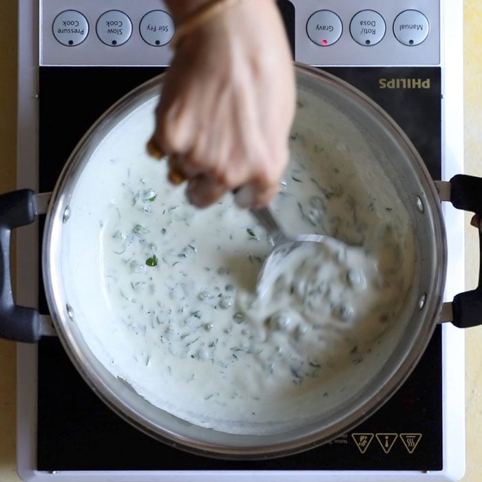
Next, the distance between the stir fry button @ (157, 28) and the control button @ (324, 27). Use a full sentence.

The control button @ (324, 27) lies at a distance from the stir fry button @ (157, 28) of about 4.2 inches.

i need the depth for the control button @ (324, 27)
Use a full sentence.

The camera sees the control button @ (324, 27) at a depth of 24.8 inches.

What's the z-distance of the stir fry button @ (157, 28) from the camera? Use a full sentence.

The z-distance from the camera to the stir fry button @ (157, 28) is 24.8 inches.

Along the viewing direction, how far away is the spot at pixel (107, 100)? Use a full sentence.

The distance between the camera and the spot at pixel (107, 100) comes out to 24.8 inches.

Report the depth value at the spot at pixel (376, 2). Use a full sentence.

The depth at the spot at pixel (376, 2) is 24.8 inches.

